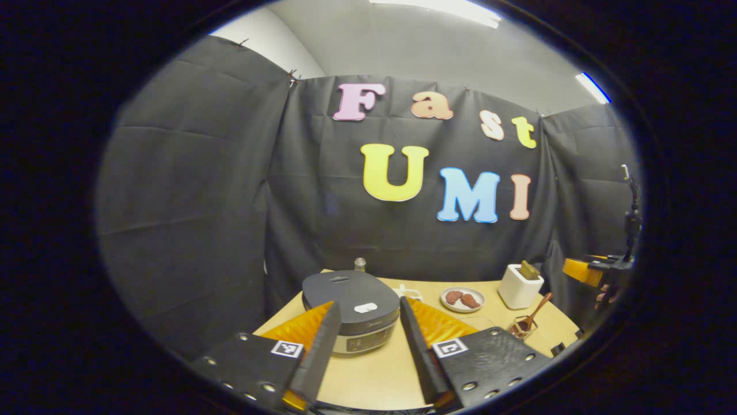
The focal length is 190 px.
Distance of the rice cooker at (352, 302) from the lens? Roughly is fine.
Around 440 millimetres.
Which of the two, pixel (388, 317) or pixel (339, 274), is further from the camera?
Pixel (339, 274).
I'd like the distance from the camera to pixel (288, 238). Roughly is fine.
Around 1031 millimetres.
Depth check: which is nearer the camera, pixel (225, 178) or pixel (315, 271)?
Pixel (225, 178).
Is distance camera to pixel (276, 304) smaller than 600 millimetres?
Nope.
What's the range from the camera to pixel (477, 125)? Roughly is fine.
Around 900 millimetres.
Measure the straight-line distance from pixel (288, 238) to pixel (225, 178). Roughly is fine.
Around 548 millimetres.
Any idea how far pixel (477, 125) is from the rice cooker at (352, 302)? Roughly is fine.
Around 1247 millimetres.
